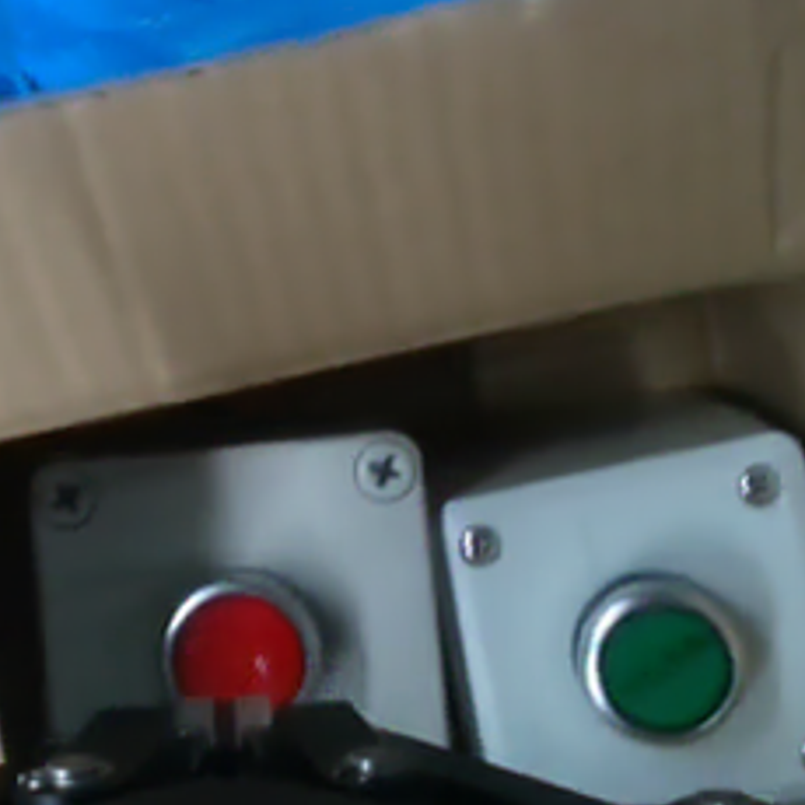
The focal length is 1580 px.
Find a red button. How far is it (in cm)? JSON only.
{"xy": [236, 642], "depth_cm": 28.2}
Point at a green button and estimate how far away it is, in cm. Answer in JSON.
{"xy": [666, 666], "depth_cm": 28.9}
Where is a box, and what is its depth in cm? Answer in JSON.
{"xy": [516, 211], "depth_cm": 22.6}
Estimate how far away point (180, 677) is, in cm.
28.3
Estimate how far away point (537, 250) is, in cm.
23.0
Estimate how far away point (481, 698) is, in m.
0.30
